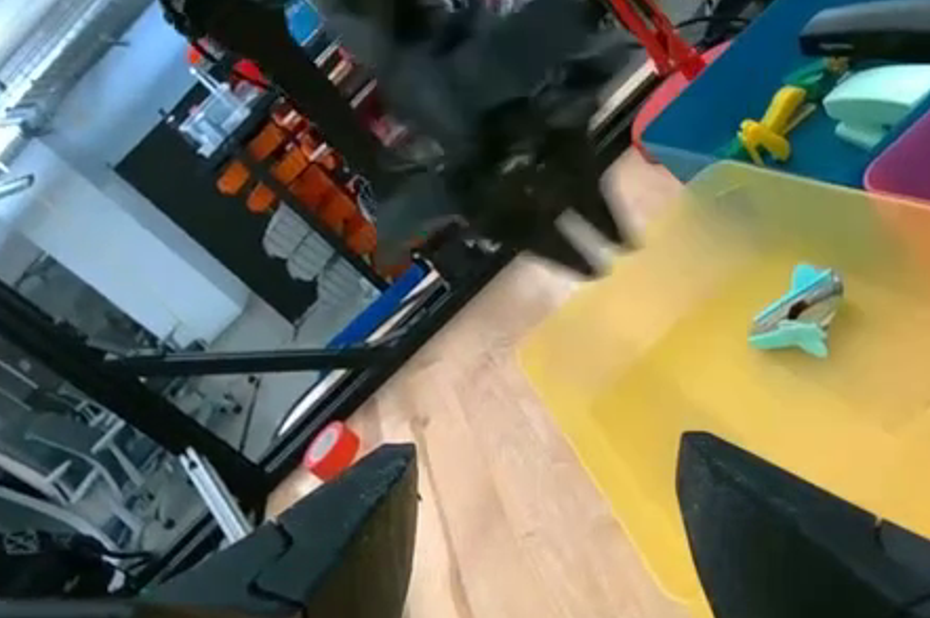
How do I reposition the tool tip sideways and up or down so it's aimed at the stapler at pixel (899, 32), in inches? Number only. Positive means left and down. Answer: -9.4, -3.5
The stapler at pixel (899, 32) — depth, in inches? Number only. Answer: 15.8
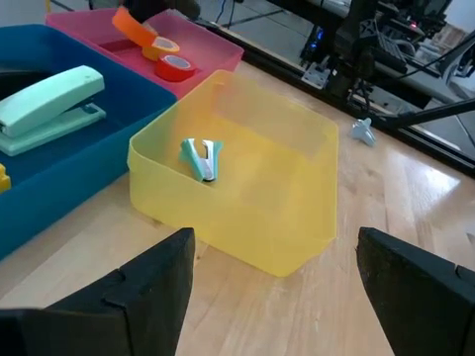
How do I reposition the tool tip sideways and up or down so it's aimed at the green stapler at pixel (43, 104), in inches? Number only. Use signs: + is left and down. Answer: 7.6, -0.9
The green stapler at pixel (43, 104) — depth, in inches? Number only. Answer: 11.4
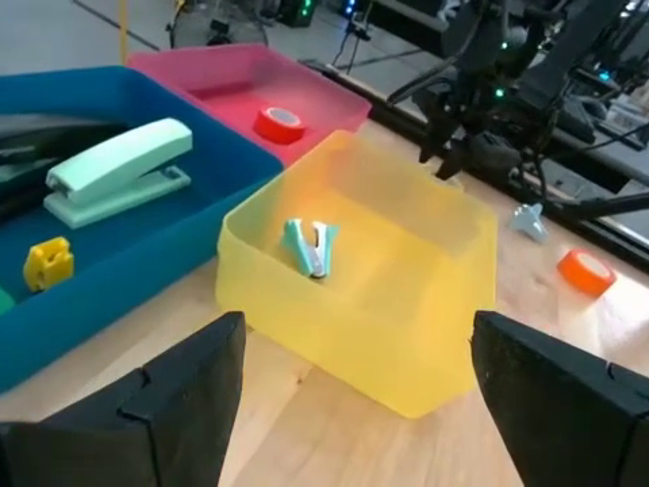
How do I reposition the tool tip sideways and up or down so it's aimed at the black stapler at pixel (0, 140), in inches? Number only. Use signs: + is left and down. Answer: 8.1, -1.1
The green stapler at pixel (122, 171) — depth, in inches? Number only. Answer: 12.6
